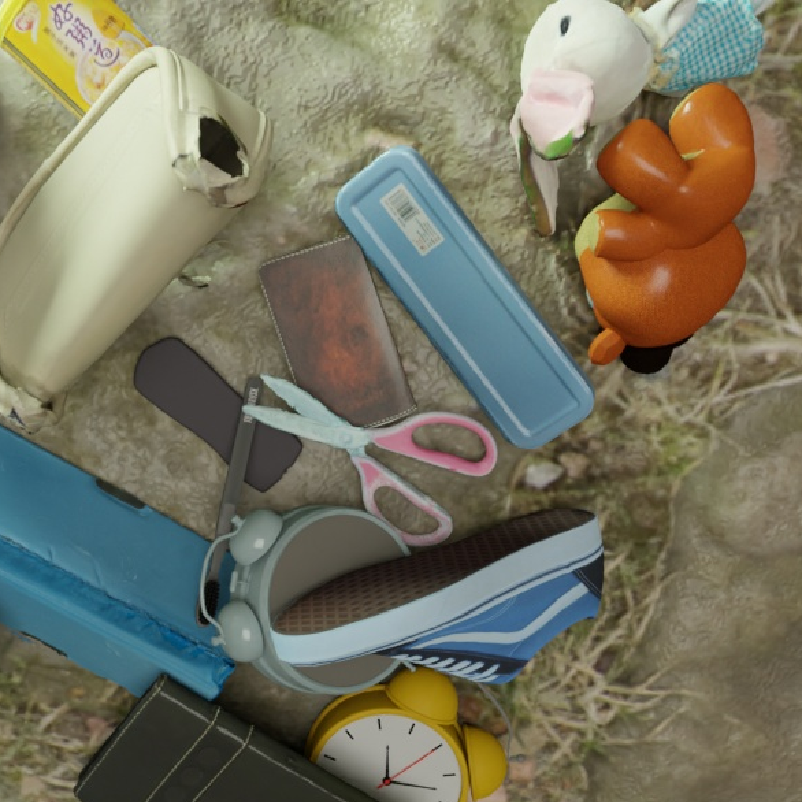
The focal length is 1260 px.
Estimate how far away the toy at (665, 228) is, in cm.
74.2
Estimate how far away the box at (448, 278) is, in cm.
79.9
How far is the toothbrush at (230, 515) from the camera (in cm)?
81.2
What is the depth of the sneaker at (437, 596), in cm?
78.0
